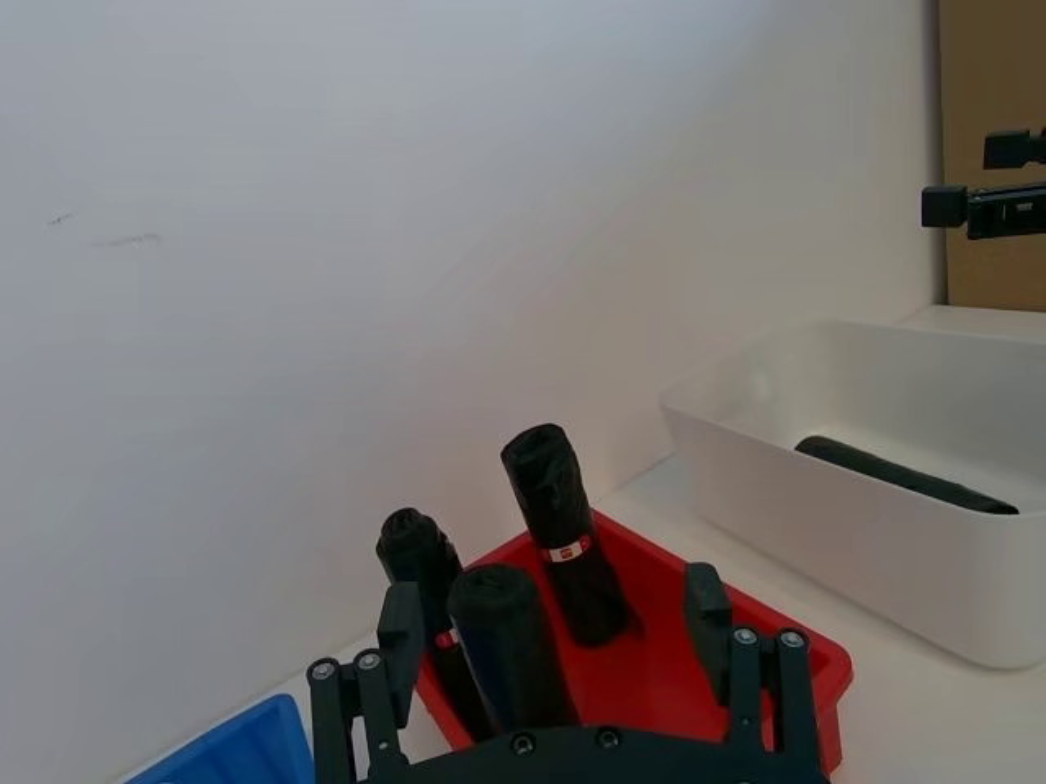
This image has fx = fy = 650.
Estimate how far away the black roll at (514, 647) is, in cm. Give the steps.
Real size: about 3.7 cm
Endpoints: (470, 662), (550, 636)
Apparent size = sqrt((550 - 470)^2 + (662 - 636)^2) = 84 px
Depth = focal length * real size / apparent size = 650 * 3.7 / 84 = 28.6 cm
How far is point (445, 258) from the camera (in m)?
0.515
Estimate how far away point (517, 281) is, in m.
0.549
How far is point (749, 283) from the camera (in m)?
0.682
